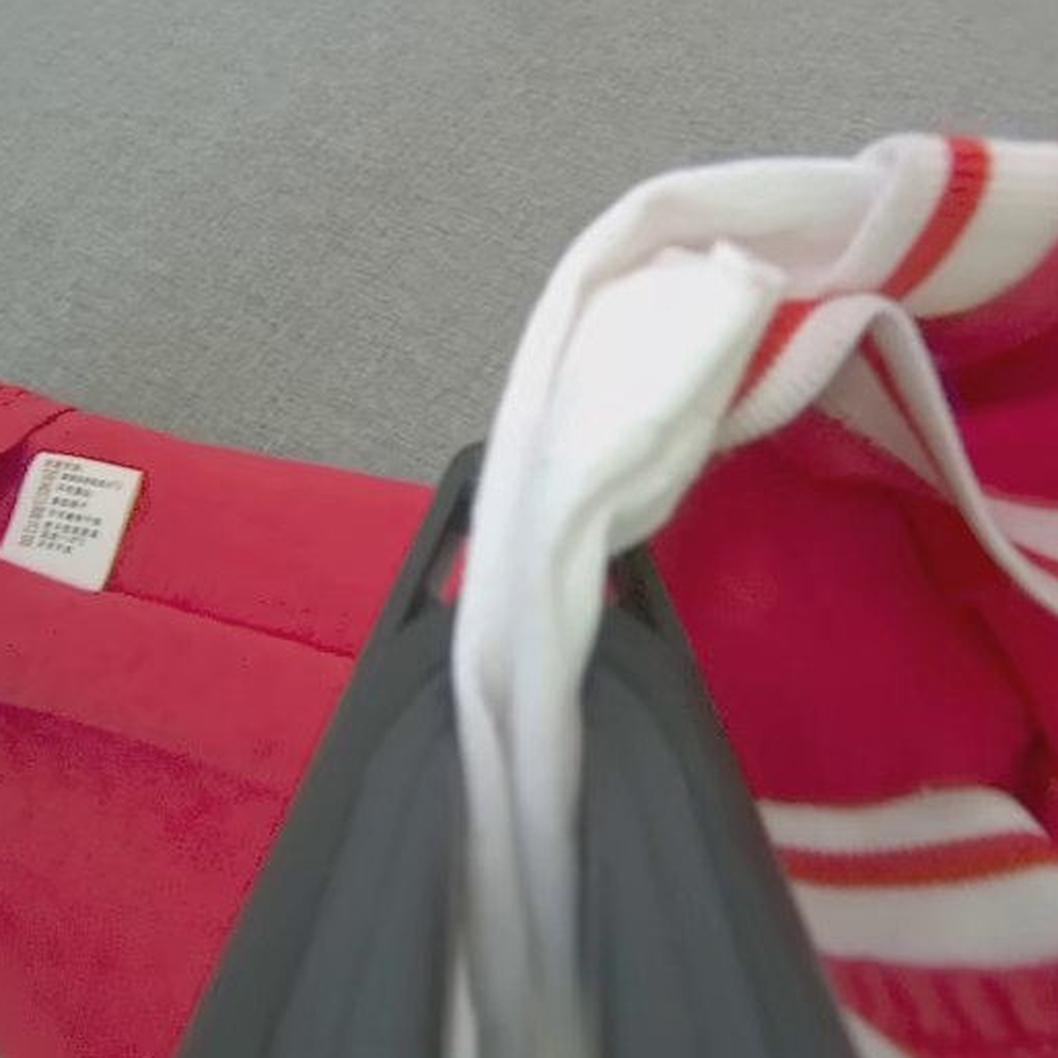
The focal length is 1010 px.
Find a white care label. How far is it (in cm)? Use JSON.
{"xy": [79, 495], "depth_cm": 24.2}
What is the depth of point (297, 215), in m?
0.304
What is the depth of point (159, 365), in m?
0.283
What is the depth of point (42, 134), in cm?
35.9
